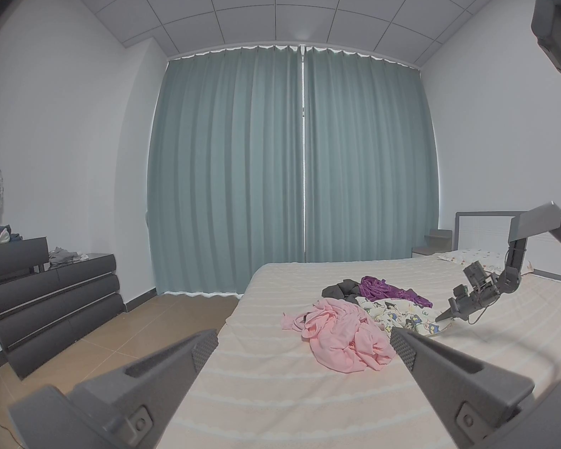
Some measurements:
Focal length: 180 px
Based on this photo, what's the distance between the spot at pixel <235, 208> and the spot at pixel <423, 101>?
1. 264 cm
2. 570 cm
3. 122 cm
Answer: 1
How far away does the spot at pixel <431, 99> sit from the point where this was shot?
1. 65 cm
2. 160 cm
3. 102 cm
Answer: 2
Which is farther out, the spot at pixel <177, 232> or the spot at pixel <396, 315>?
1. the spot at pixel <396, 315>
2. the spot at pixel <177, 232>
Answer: 2
